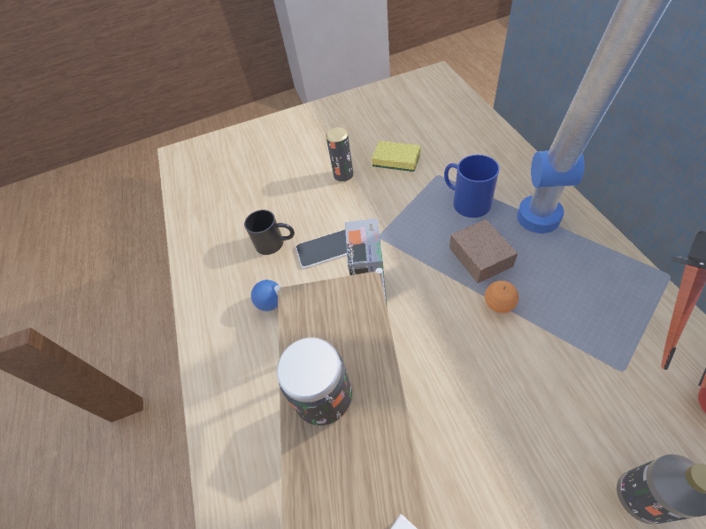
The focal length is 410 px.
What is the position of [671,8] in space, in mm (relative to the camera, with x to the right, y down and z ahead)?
(663, -534, 862)

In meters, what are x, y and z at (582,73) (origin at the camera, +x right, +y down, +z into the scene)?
(0.633, -0.526, 1.139)

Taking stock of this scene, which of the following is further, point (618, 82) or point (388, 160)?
point (388, 160)

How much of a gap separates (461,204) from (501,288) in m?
0.250

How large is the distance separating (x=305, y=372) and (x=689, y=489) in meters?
0.478

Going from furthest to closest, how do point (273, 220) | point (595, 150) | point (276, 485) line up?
point (595, 150) → point (273, 220) → point (276, 485)

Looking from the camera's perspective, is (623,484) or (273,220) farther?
(273,220)

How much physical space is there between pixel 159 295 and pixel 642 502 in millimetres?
2096

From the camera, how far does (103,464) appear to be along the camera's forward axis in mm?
1653

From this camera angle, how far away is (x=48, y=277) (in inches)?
89.85

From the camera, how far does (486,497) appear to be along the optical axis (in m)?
0.630

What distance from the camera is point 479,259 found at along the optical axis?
2.721 ft

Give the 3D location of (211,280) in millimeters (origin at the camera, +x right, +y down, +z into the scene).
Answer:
(-321, 37, 936)

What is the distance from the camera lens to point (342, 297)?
592mm

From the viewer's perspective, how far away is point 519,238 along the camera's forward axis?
908 mm

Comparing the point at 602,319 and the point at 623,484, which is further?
the point at 602,319

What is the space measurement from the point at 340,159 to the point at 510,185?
0.420m

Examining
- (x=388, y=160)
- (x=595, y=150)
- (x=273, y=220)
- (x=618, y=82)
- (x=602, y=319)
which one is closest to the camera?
(x=618, y=82)

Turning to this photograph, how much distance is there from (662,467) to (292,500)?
46.3cm

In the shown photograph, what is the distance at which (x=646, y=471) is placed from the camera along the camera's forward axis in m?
0.544

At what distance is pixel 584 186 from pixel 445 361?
2.829 feet

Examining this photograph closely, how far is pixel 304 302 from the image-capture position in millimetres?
594

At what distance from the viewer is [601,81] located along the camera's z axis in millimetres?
599
